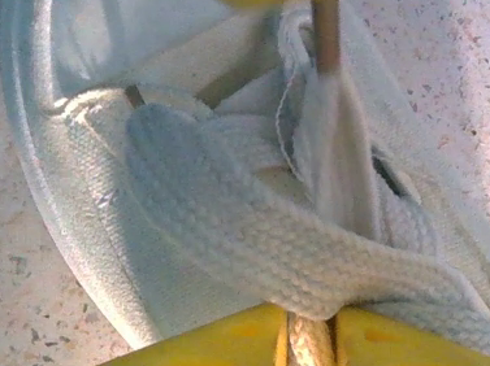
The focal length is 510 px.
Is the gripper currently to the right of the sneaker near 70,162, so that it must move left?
yep
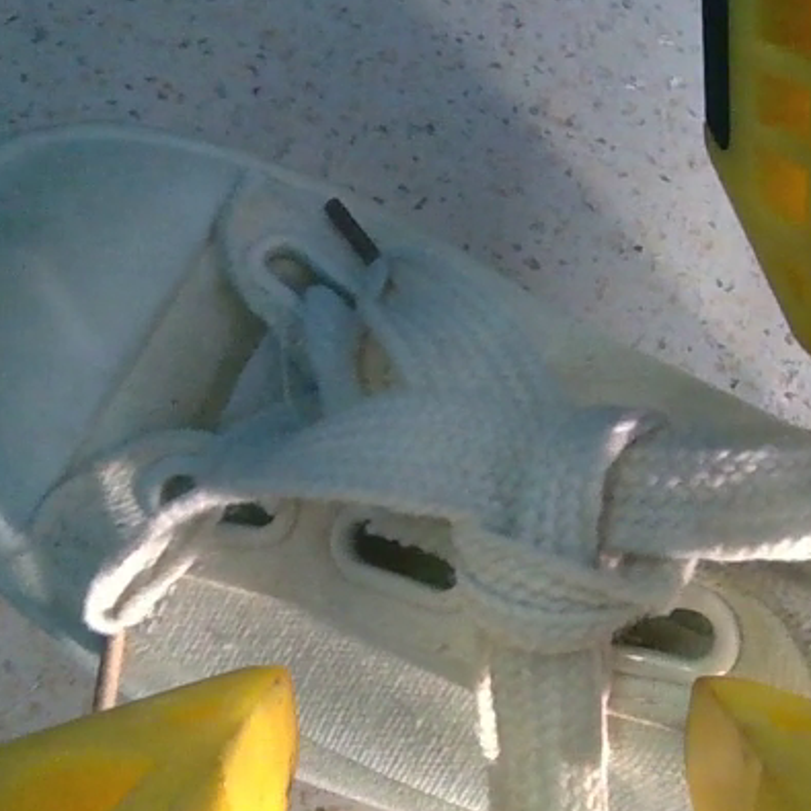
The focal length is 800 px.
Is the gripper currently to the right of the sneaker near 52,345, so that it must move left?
yep
